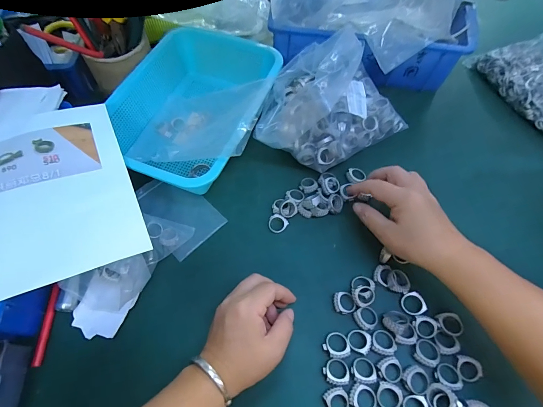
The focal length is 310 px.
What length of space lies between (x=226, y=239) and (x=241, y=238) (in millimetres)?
19

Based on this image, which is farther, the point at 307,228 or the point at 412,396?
the point at 307,228

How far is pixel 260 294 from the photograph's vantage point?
0.998ft

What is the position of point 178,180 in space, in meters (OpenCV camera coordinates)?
(-0.110, -0.027, 0.354)

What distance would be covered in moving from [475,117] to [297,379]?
1.497 feet

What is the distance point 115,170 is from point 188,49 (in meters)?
0.261

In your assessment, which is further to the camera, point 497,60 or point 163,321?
point 497,60

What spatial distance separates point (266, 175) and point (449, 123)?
29.7cm

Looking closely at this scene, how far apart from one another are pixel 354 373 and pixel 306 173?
0.243 m

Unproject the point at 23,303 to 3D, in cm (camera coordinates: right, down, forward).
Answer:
(-26.1, 10.5, 30.0)

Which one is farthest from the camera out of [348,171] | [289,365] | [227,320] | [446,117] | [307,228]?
[446,117]

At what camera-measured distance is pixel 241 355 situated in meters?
0.278

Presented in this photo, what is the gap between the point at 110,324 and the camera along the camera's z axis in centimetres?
32.4

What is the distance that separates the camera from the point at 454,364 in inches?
13.10

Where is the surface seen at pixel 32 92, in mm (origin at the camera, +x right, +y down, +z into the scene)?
(-300, -139, 358)

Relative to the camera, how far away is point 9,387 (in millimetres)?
272

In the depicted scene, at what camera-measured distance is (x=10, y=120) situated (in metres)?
0.336

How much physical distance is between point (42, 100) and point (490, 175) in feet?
1.963

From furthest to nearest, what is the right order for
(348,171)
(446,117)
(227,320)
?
(446,117) > (348,171) > (227,320)

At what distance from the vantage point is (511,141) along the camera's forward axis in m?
0.482

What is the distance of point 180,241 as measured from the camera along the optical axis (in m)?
0.378

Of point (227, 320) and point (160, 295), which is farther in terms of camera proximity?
point (160, 295)

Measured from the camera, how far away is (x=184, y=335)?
353 millimetres
